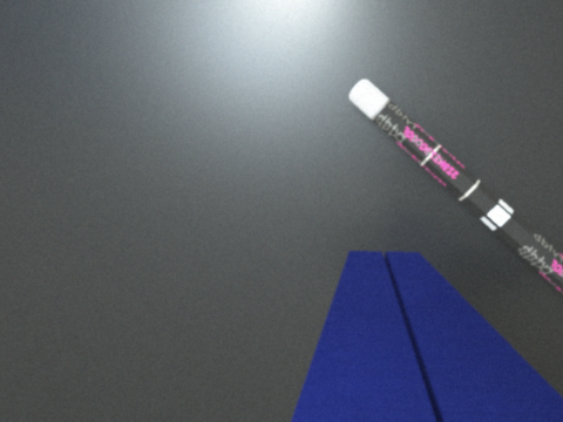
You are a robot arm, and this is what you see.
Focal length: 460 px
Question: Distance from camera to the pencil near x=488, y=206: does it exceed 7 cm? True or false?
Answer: True.

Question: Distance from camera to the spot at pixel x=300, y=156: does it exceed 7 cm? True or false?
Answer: True.

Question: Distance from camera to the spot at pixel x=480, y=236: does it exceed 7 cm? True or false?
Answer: True.

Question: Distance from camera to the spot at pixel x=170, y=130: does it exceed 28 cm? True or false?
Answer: False.

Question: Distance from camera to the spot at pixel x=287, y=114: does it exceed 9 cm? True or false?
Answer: True.

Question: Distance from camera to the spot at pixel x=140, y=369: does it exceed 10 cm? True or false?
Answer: True.

